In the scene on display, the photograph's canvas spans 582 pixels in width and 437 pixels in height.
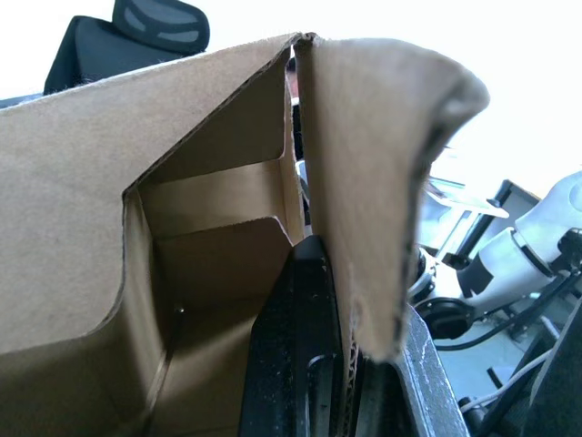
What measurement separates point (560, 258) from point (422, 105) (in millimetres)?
356

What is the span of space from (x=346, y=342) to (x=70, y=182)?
52 mm

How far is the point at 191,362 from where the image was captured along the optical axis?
108mm

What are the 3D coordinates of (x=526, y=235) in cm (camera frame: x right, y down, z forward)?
(22.2, 1.7, 33.5)

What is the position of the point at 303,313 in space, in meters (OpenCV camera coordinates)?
(0.002, 0.018, 0.066)

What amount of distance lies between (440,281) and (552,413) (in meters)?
0.139

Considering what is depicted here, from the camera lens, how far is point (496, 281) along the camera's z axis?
348 millimetres

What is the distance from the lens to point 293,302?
0.223 feet

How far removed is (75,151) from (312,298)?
0.047 meters

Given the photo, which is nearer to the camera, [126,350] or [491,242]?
[126,350]

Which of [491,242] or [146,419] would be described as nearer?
[146,419]

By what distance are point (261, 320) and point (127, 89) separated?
45mm

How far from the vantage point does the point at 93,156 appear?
55 mm

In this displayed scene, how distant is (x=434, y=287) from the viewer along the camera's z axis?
370mm

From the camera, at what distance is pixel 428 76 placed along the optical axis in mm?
43

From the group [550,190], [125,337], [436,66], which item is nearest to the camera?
[436,66]

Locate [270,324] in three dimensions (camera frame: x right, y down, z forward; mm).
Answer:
(-4, 19, 65)

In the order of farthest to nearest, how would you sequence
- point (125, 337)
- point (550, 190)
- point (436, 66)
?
point (550, 190)
point (125, 337)
point (436, 66)

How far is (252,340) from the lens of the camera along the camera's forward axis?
62mm

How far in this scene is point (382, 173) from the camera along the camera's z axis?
5.4 centimetres

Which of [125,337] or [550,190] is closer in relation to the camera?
[125,337]

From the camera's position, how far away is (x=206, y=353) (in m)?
0.111

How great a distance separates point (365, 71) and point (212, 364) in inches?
3.58
